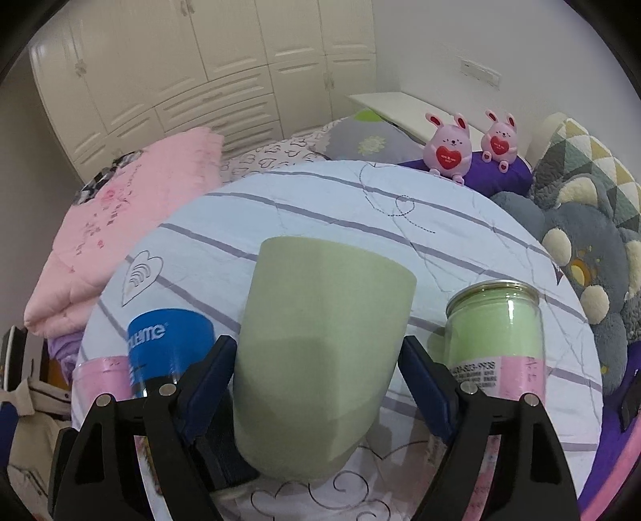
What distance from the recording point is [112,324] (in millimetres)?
193

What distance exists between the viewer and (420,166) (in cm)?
50.9

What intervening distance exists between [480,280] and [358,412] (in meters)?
0.158

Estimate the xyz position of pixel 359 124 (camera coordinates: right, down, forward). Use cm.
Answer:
(20.0, -69.1, 97.1)

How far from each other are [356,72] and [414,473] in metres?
2.051

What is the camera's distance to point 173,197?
0.660 meters

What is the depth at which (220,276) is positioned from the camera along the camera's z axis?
0.691 ft

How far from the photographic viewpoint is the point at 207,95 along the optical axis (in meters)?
1.194

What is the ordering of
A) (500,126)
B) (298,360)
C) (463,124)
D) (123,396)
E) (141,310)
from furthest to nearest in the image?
(500,126) > (463,124) > (141,310) > (123,396) > (298,360)

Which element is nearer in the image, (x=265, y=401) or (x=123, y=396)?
(x=265, y=401)

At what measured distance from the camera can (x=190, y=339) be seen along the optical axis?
12.5 centimetres

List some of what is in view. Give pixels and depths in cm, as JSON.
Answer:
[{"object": "pale green cup", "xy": [321, 353], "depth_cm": 8.5}, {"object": "round striped table", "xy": [341, 200], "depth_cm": 24.8}]

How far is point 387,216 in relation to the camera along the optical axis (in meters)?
0.229

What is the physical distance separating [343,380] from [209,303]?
14.9cm

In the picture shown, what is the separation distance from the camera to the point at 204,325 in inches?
5.44

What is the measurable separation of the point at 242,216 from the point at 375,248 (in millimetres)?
143

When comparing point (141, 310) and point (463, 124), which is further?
point (463, 124)

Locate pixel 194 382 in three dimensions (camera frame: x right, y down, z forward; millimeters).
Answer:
(-43, 38, 75)
